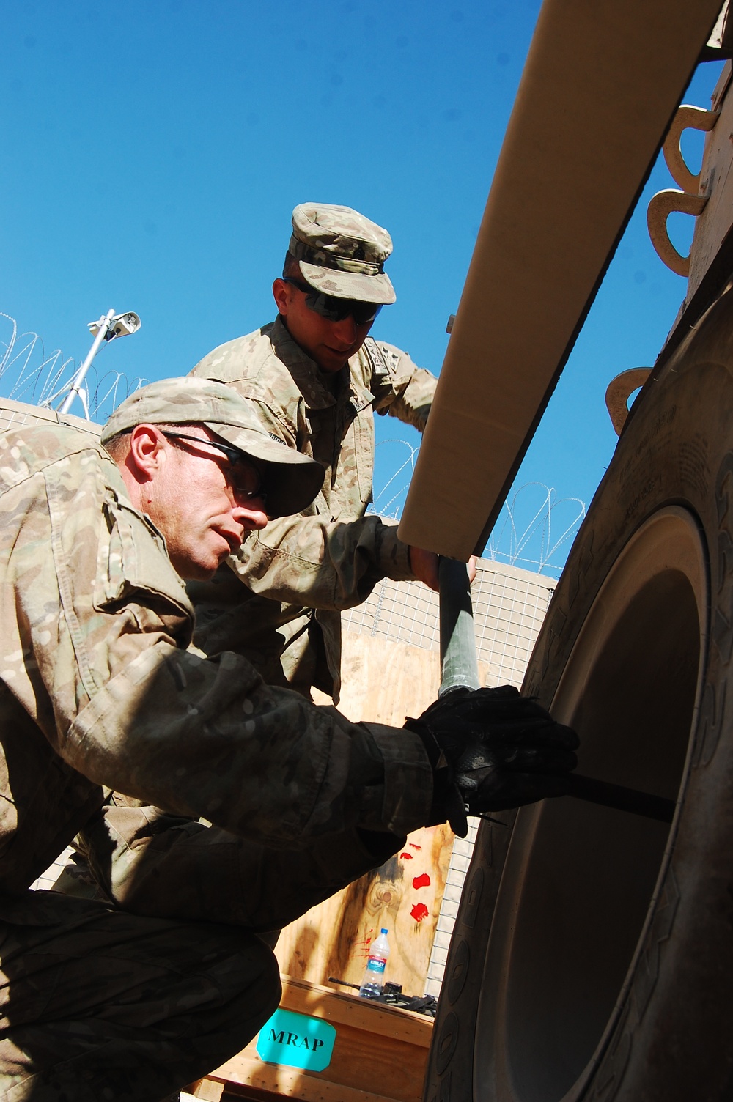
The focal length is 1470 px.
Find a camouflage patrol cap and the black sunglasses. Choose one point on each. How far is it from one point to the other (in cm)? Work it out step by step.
Camouflage patrol cap: at (227, 426), depth ≈ 171.5 cm
Black sunglasses: at (238, 461), depth ≈ 173.7 cm
Offset in the image plane ≈ 4.3 cm
Depth offset = 173.7 - 171.5 = 2.2 cm
Straight-line distance = √(offset in the image plane² + depth offset²) = √(4.3² + 2.2²) = 4.8 cm
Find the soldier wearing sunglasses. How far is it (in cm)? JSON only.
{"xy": [328, 428], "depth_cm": 249.6}
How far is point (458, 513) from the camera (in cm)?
182.2
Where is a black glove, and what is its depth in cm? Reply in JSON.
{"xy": [492, 752], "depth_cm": 147.9}
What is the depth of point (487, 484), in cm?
176.4
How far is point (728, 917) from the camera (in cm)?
119.2
